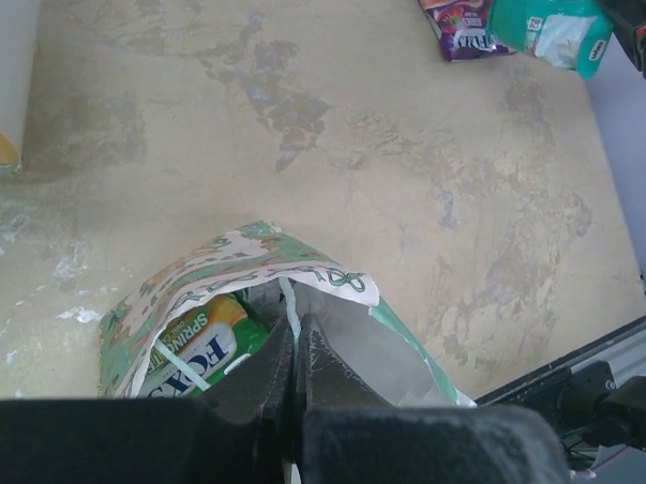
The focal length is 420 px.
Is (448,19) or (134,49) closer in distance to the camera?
(134,49)

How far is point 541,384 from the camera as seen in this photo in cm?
59.8

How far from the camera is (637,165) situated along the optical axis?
70.0 cm

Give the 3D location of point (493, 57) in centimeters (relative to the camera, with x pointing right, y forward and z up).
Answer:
(26.7, 65.3, 28.9)

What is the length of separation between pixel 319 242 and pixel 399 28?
13.23 inches

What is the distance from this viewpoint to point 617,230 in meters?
0.703

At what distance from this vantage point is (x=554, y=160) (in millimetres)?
671

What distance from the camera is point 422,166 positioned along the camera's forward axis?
1.913 feet

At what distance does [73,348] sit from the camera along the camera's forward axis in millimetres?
416

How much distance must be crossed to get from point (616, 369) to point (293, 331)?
0.740 m

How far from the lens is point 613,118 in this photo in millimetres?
716

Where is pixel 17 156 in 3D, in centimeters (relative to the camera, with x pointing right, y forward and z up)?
(-24.4, 33.1, 6.8)

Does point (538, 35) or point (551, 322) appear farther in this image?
point (551, 322)

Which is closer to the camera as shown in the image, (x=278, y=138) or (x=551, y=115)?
(x=278, y=138)

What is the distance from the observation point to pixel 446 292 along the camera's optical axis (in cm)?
57.2

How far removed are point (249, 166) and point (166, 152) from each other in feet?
0.307

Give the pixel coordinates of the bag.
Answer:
(329, 277)

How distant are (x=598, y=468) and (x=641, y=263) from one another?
0.353 metres
